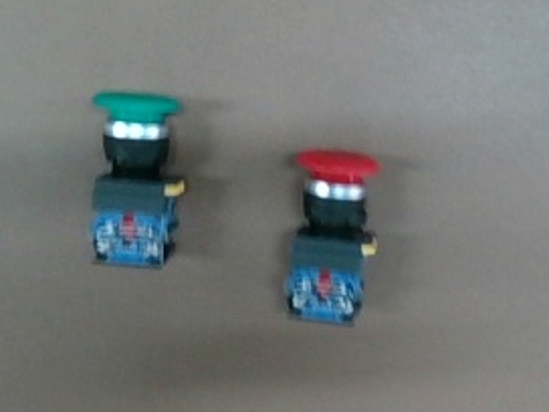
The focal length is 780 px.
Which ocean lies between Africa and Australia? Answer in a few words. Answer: The Indian Ocean
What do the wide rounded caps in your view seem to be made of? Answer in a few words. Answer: Plastic
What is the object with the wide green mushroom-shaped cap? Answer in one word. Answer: Button
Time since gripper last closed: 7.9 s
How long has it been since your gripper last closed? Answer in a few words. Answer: 7.9 s
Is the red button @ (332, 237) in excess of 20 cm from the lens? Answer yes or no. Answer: yes
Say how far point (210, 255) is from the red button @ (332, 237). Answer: About 6.8 cm.
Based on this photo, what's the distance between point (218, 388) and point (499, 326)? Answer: My estimate is 14.9 cm.
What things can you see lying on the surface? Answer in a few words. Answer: Two mushroom-head push buttons
